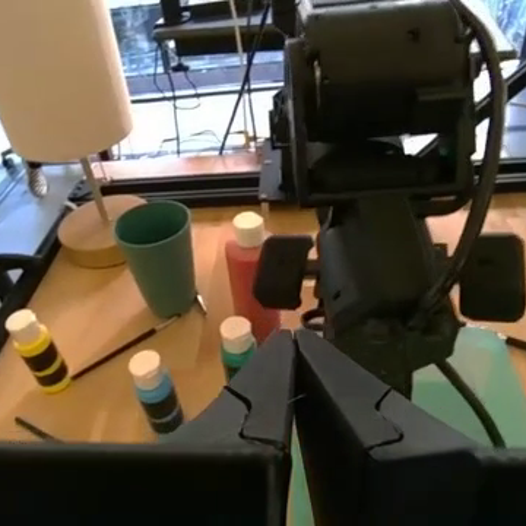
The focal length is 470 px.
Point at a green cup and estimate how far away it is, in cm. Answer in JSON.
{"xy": [155, 225], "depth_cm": 54.9}
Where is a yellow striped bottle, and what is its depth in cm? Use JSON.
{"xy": [31, 338], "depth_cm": 45.6}
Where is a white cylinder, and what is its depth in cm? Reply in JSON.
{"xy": [41, 43], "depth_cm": 47.3}
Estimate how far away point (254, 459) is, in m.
0.035
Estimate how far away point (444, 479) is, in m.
0.040
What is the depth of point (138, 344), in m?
0.548
